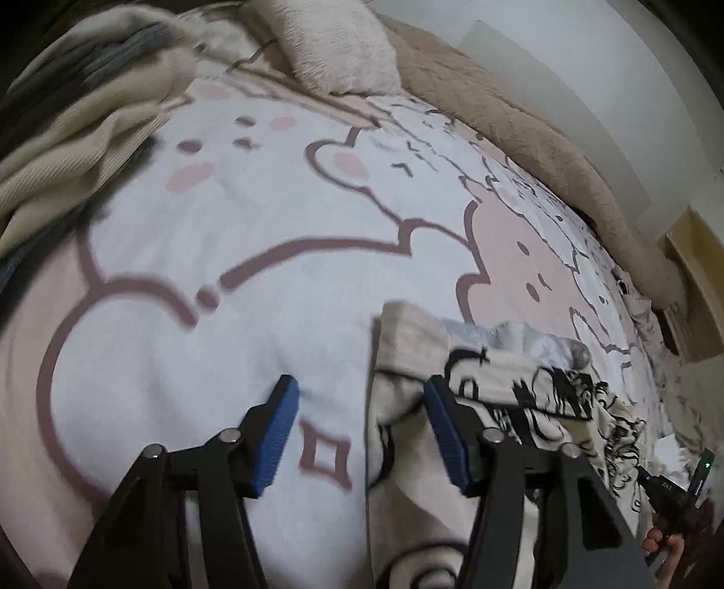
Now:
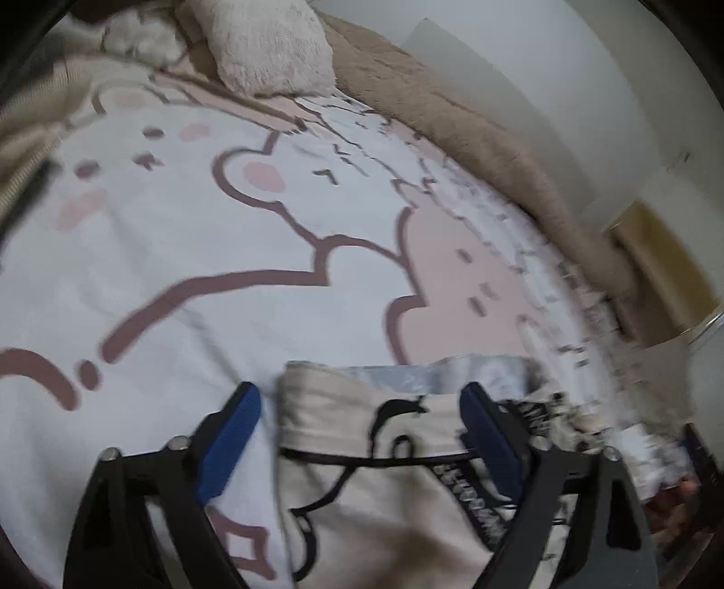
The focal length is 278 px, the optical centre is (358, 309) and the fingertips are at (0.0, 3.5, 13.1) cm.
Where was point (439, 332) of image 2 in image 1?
[499, 306]
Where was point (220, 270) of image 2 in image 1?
[325, 234]
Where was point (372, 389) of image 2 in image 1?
[447, 335]
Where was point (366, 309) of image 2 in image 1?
[441, 279]
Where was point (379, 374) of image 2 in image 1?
[452, 326]
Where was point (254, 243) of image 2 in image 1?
[350, 217]
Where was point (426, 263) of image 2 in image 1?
[488, 249]
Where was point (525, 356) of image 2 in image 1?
[573, 339]
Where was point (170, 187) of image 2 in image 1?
[272, 167]
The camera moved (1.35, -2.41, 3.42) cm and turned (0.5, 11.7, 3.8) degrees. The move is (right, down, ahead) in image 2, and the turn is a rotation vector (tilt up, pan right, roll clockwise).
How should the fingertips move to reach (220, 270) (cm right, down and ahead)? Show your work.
Match in image 1: (325, 234)
Lens distortion: too large to triangulate
Depth by eye ≈ 13.7 cm
Right of the camera ≈ -7.5 cm
Down from the camera ≈ -2.1 cm
Offset = (right, down, depth) - fingertips = (-7.5, -2.1, 13.7) - (0.0, 3.5, 13.1) = (-7.5, -5.6, 0.6) cm
Between the fingers? no
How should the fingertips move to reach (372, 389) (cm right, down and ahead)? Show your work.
Match in image 1: (447, 335)
Lens distortion: small
Without the rotation = (447, 335) rotated by (-0.5, -11.7, -3.8) degrees = (389, 332)
Shift in y = 332 - 389 = -57 px
Pixels from centre = 332 - 309 = 23 px
Depth = (focal length · move down - pixels from centre · move ahead) / shift = (278 · (-2.41) - 23 · 3.42) / (-57) = (-669.98 - 78.66) / (-57) = -748.64 / (-57) = 13.1 cm
Right of the camera = (x - centre x) · depth / focal length = (372 - 358) · 13.1 / 278 = 0.7 cm
Down from the camera = (y - centre y) · depth / focal length = (389 - 309) · 13.1 / 278 = 3.8 cm
Offset = (right, down, depth) - fingertips = (0.7, 3.8, 13.1) - (0.0, 3.5, 13.1) = (0.7, 0.3, 0.0) cm
Between the fingers? yes
